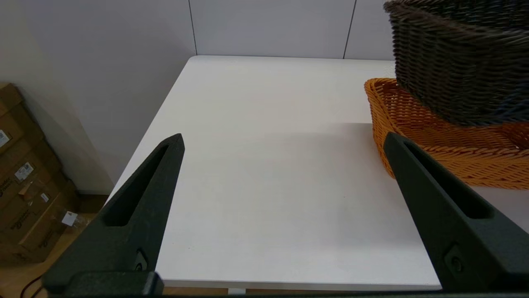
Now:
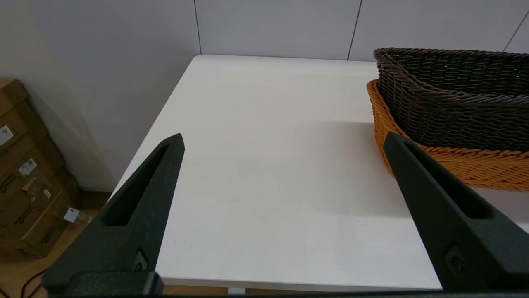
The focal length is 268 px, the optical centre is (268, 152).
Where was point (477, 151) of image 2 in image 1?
[474, 150]
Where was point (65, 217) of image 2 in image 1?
[63, 220]
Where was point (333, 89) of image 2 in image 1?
[331, 89]
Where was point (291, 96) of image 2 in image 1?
[289, 96]
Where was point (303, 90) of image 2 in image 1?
[301, 90]
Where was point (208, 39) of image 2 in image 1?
[203, 40]
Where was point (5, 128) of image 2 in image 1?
[0, 132]
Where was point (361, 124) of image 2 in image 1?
[360, 125]
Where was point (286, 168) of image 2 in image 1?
[285, 169]
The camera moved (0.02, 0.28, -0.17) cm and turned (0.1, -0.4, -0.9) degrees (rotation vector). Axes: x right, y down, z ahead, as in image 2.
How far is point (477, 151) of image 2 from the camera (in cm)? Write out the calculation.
Match in image 1: (474, 150)
Lens distortion: small
Without the rotation = (474, 150) rotated by (-0.1, 0.4, 0.9) degrees = (477, 154)
Shift in y = 154 - 151 = 3 px, too small to triangulate
Depth ≈ 31.7 cm
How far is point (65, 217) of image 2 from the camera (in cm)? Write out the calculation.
Match in image 1: (63, 220)
Lens distortion: small
Without the rotation = (63, 220) rotated by (-0.1, 0.4, 0.9) degrees = (65, 217)
Shift in x = 65 - 65 = 0 px, too small to triangulate
Depth ≈ 98.8 cm
